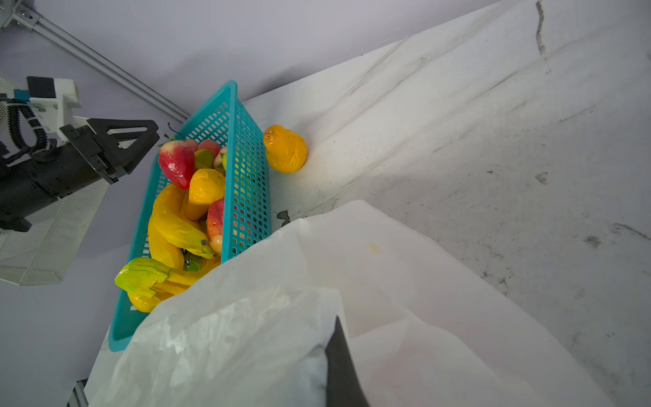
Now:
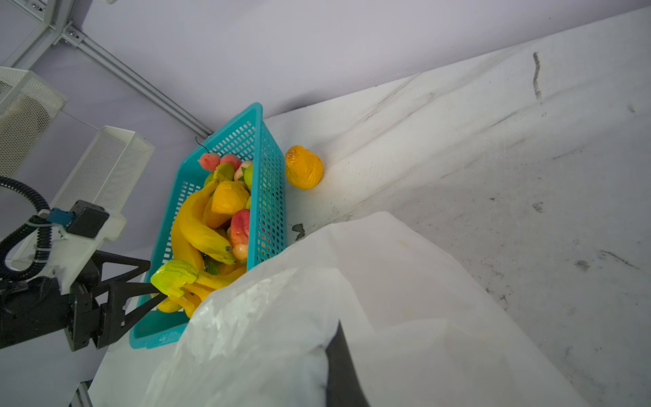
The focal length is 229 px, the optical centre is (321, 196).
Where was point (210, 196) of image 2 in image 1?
[187, 187]
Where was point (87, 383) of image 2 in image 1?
[83, 381]
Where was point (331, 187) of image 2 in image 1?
[316, 169]
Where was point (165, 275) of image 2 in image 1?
[130, 276]
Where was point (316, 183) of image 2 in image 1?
[300, 165]
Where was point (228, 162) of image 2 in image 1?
[206, 149]
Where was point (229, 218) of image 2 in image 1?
[207, 208]
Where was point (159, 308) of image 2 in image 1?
[138, 308]
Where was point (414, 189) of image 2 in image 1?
[404, 166]
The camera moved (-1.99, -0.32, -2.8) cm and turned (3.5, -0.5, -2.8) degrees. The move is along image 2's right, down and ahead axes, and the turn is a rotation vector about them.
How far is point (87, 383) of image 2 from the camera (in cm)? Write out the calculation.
Match in image 1: (83, 381)
Lens distortion: small, but non-square pixels can throw off triangulation
Depth ≈ 59.0 cm
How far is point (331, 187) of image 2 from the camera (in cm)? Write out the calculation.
Match in image 1: (316, 169)
Lens distortion: small
Corrected for the turn = (316, 169) rotated by (-3.5, 0.5, 2.8) degrees = (319, 183)
Disparity in x = 319 - 331 = -12 px
Pixels from centre = 319 - 321 = -2 px
Depth = (focal length * move right - pixels from centre * move ahead) / disparity = (229 * (-1.99) - (-2) * (-2.8)) / (-12) = (-455.71 - 5.6) / (-12) = -461.31 / (-12) = 38.4 cm
